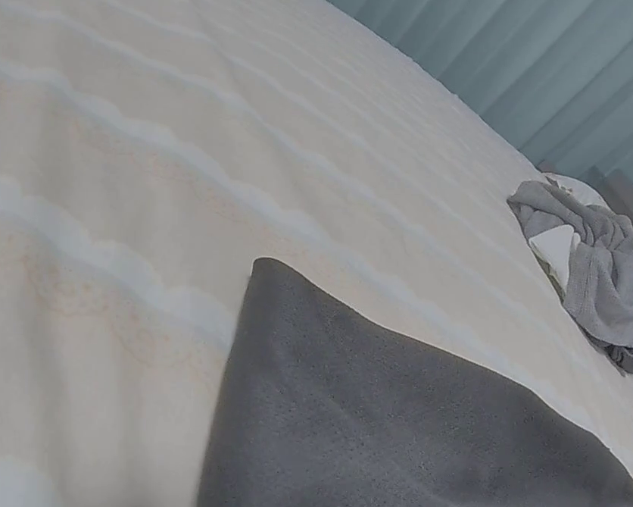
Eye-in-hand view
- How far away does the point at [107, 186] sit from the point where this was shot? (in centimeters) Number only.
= 13.9
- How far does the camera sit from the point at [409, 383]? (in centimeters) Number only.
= 15.6
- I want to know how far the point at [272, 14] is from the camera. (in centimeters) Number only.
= 51.3
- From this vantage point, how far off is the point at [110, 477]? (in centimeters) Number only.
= 7.4
